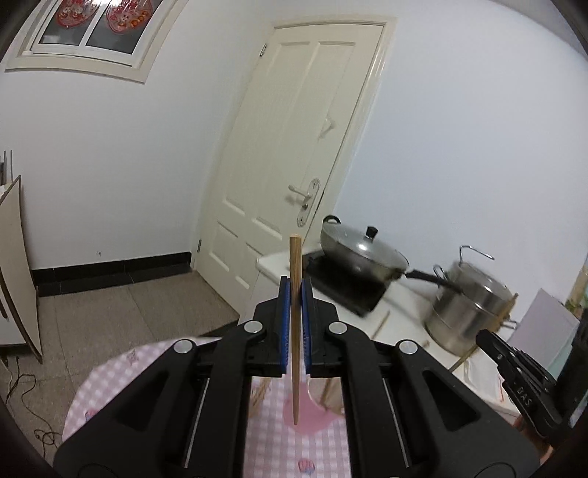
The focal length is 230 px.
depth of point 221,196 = 1494 millimeters
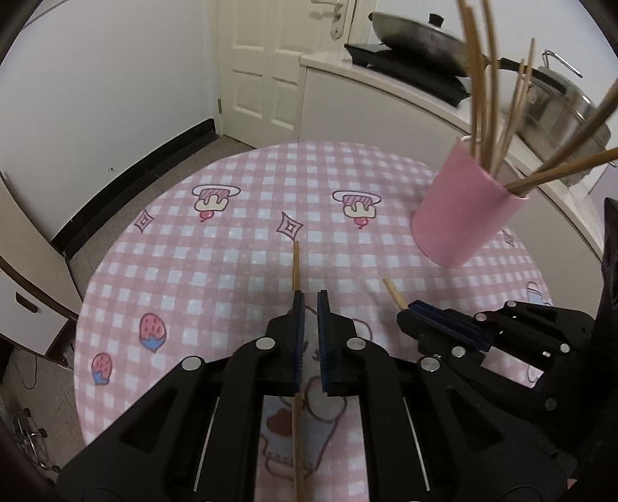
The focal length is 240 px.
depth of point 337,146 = 310 millimeters
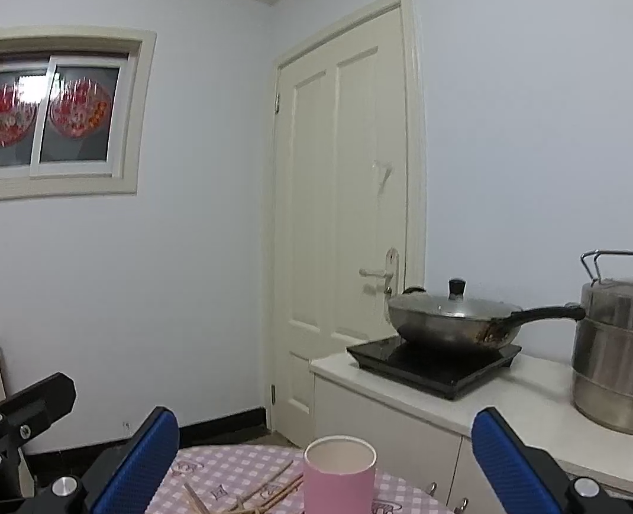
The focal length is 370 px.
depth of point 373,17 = 1291 millimeters
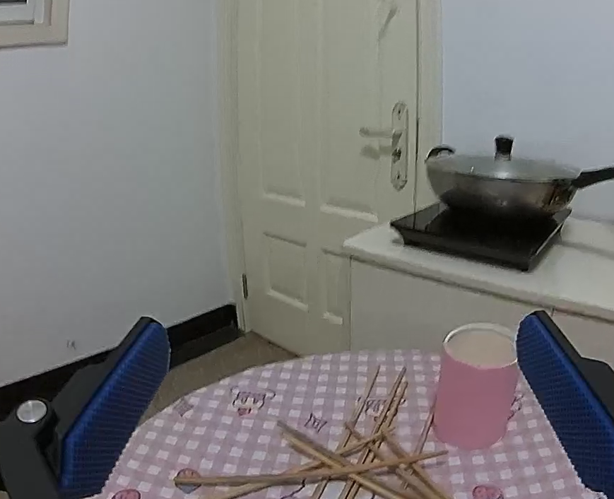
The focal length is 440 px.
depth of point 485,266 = 679 millimeters
